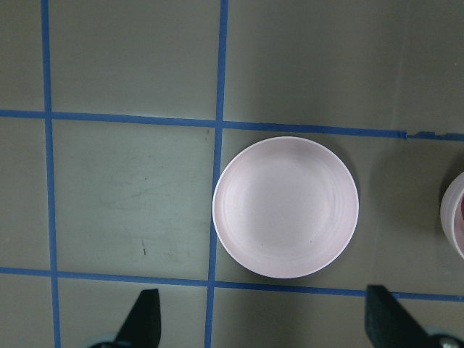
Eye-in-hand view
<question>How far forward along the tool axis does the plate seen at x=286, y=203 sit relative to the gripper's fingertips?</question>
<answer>31.9 centimetres</answer>
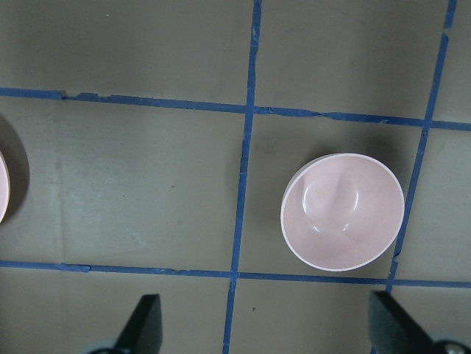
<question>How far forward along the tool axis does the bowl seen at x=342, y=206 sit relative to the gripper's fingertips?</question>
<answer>31.0 centimetres</answer>
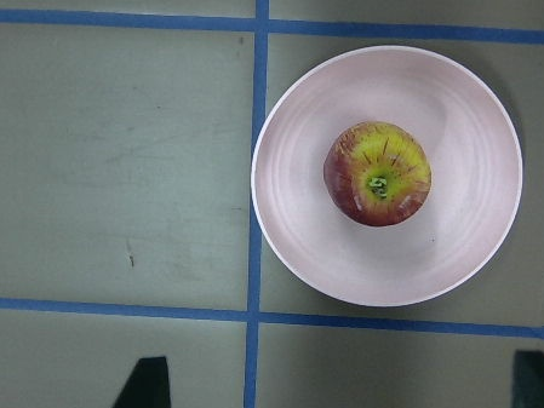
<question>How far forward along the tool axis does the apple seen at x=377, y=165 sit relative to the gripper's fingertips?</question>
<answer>20.9 centimetres</answer>
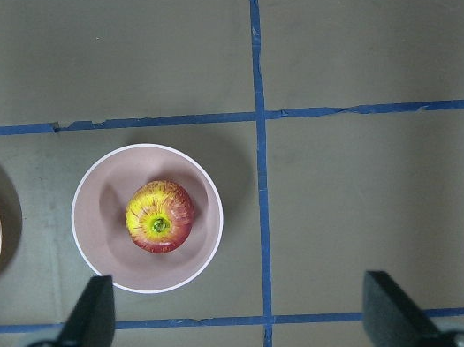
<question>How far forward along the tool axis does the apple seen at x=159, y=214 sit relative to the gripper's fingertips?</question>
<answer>24.3 centimetres</answer>
